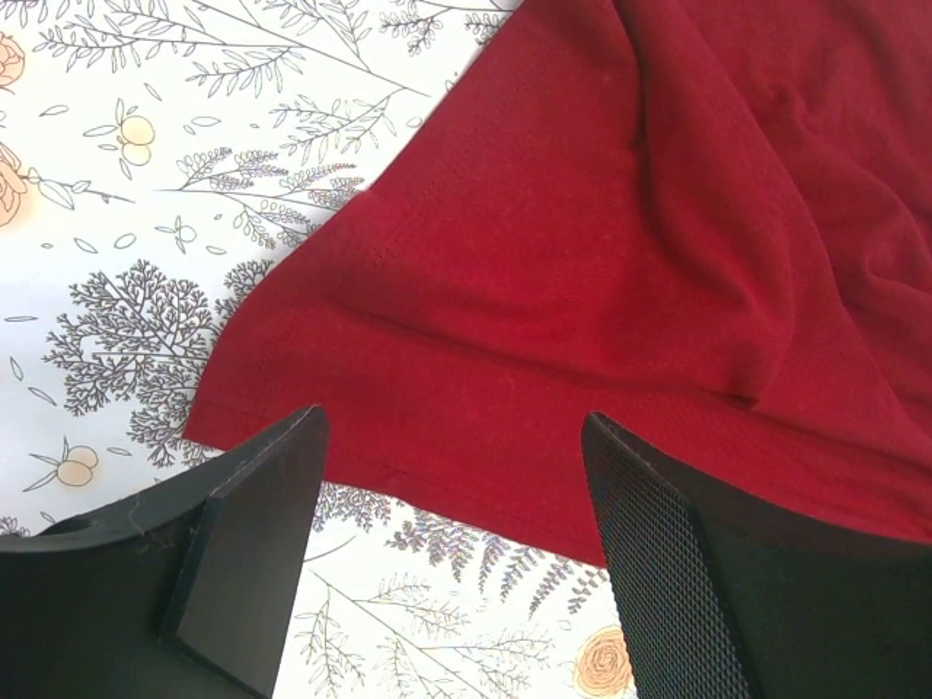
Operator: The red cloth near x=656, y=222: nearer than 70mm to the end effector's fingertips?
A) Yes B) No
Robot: B) No
